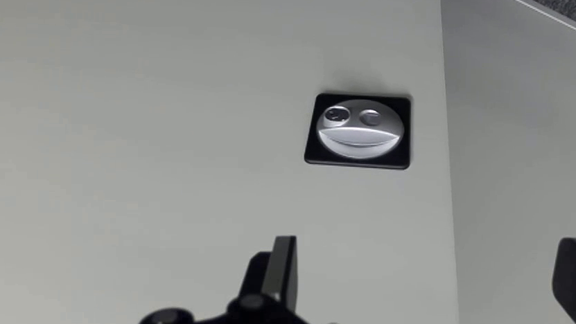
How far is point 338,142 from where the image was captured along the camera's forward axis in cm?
41.8

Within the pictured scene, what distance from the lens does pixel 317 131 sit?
0.429m

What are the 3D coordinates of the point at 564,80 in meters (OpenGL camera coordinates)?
(0.656, 0.194, -1.087)

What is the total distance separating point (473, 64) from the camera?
3.255 ft

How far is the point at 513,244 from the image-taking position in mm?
698

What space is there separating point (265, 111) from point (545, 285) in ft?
1.662

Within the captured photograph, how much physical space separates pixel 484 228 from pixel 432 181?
35.0 cm

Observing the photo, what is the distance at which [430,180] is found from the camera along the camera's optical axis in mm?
412

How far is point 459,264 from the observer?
2.108 feet

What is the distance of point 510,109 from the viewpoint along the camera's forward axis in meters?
0.931

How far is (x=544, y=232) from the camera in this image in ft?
2.416

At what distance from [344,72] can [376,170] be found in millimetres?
132

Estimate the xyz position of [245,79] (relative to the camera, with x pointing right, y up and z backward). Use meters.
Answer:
(-0.043, 0.085, -0.502)

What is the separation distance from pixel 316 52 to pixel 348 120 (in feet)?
0.463

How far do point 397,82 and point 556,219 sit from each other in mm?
476

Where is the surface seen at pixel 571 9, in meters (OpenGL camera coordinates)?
(0.800, 0.432, -1.306)

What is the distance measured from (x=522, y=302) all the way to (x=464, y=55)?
1.861ft

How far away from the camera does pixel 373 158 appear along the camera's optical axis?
410mm
